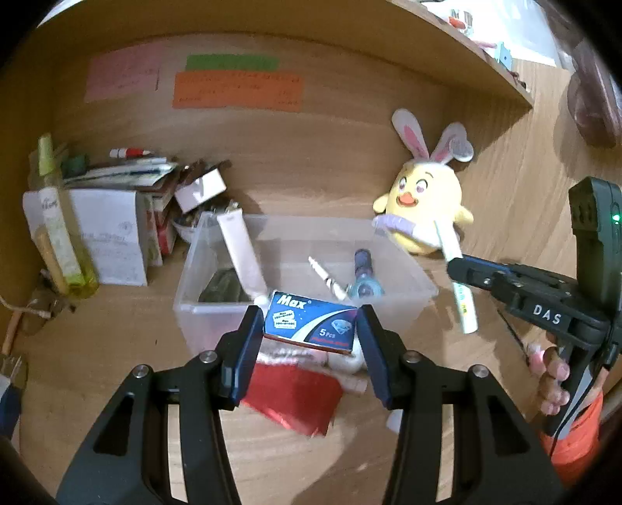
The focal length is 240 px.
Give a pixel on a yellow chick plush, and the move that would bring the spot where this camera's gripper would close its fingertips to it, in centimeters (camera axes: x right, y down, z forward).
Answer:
[423,202], offset (19.2, -11.9, 23.8)

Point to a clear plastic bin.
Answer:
(404, 267)

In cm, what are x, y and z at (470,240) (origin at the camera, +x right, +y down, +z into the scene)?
(31.6, -2.2, 39.6)

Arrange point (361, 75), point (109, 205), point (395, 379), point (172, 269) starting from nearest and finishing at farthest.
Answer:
point (395, 379) < point (109, 205) < point (172, 269) < point (361, 75)

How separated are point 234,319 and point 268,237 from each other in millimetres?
163

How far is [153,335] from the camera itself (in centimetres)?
21.0

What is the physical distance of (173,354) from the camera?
200 mm

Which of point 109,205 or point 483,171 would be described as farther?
point 483,171

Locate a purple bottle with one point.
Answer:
(364, 272)

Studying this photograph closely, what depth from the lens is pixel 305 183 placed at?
1.417 feet

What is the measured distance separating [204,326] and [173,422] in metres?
0.098

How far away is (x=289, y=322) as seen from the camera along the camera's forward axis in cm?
12.0

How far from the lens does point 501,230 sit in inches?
12.82

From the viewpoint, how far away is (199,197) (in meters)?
0.308

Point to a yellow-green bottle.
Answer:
(58, 233)

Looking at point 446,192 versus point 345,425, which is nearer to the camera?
point 345,425

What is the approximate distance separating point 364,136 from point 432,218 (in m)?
0.197

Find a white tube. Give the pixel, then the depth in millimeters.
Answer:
(241, 248), 275 millimeters

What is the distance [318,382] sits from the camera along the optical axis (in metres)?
0.188

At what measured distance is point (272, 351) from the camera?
219 mm

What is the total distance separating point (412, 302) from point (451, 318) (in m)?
0.134

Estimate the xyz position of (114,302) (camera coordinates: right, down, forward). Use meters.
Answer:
(-0.256, 0.066, 0.227)

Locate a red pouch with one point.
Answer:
[295,396]
